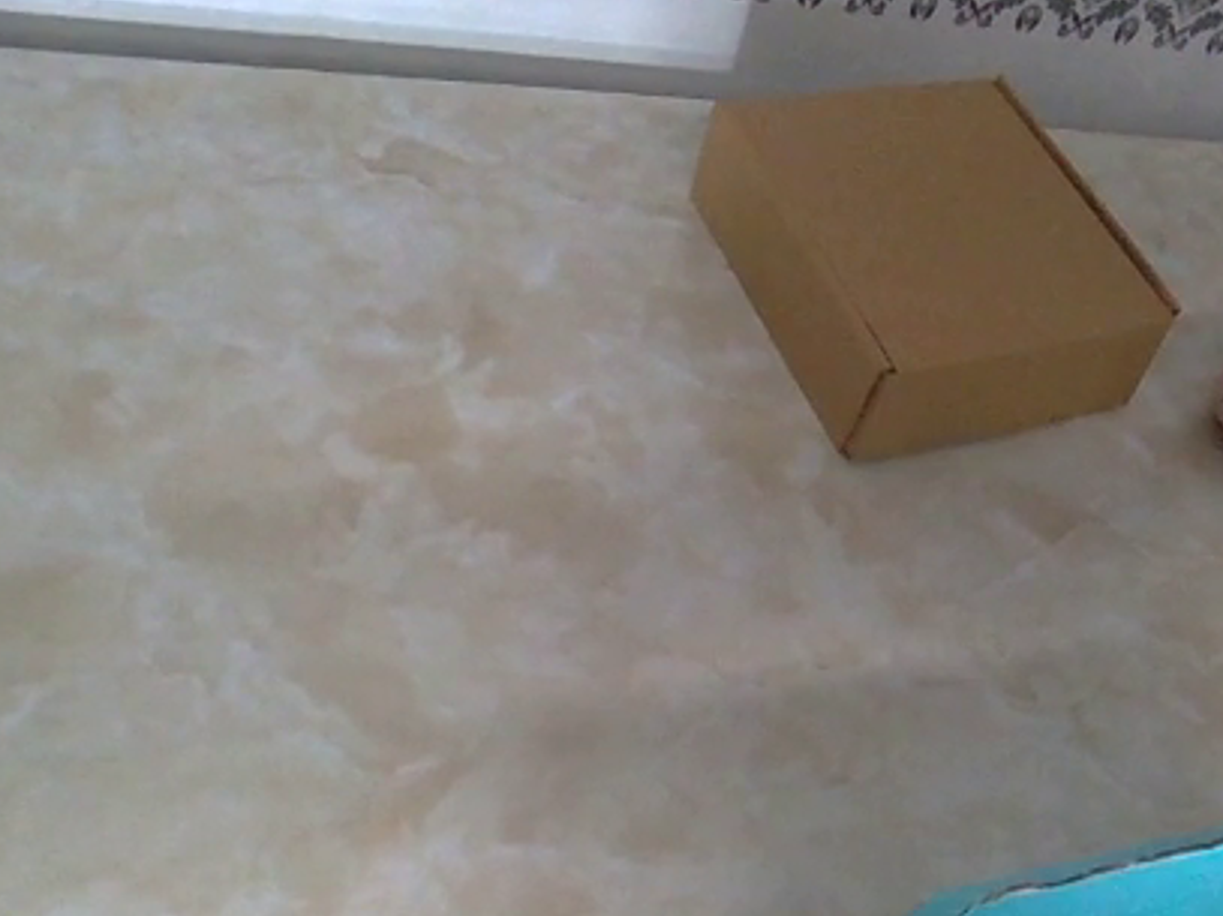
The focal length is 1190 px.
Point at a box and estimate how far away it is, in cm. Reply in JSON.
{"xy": [945, 283], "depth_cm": 46.6}
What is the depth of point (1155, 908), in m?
0.26
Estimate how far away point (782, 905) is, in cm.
37.7
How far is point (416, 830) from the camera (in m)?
0.36
